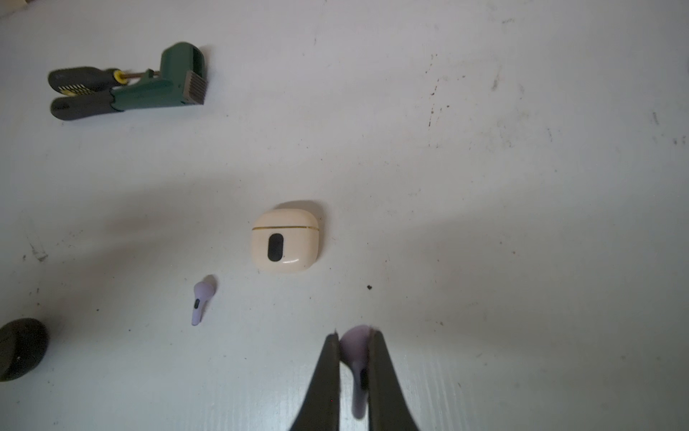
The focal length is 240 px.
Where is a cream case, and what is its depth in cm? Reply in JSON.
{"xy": [285, 232], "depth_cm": 17.7}
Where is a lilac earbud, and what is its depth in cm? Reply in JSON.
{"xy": [204, 291], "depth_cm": 19.7}
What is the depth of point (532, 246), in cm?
15.8
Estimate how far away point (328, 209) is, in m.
0.198
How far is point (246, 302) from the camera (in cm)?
19.4
